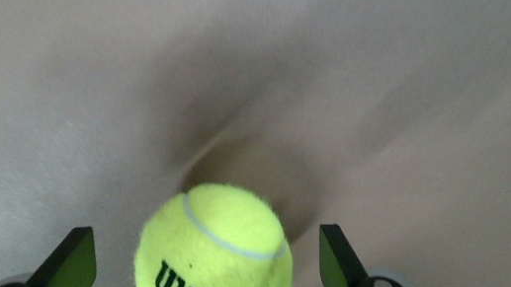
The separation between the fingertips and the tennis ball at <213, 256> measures 1.7 centimetres.
